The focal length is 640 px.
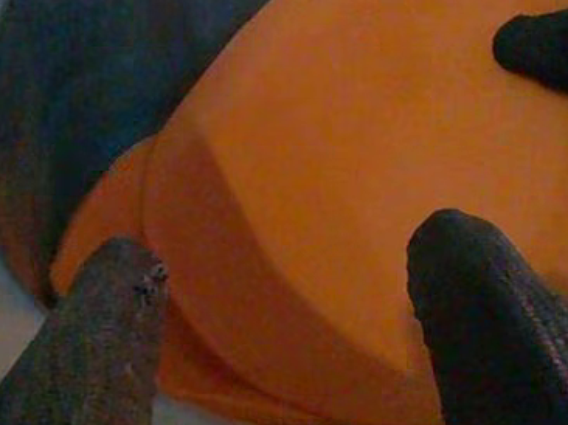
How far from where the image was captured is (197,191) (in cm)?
28.4

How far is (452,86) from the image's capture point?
0.873 feet

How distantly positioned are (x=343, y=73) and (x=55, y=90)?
0.143 meters

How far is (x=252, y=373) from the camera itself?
224 millimetres

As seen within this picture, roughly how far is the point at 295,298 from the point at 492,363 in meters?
0.162

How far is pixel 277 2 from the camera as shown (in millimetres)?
336

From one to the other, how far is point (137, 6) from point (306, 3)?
0.111m

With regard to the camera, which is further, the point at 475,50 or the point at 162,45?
the point at 162,45

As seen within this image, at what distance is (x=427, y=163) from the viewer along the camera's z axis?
0.256 metres

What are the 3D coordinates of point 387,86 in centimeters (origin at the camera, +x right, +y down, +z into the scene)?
(4.5, -5.5, 27.9)

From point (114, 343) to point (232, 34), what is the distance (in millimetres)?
365

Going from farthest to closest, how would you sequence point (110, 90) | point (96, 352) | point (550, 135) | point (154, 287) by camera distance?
point (110, 90), point (550, 135), point (154, 287), point (96, 352)

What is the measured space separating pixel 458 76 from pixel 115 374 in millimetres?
229

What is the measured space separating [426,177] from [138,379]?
0.194 meters

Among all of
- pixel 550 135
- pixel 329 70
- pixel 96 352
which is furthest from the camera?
pixel 329 70

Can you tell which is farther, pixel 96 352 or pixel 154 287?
pixel 154 287

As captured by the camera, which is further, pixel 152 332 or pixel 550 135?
pixel 550 135

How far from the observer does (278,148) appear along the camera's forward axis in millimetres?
285

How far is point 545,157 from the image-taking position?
0.239m

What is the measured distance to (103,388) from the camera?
0.219 ft

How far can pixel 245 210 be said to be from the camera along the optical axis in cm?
27.0

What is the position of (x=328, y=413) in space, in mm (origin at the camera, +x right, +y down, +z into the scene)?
(15, 68, 211)

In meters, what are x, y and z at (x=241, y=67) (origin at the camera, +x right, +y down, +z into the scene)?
(-0.022, -0.073, 0.319)
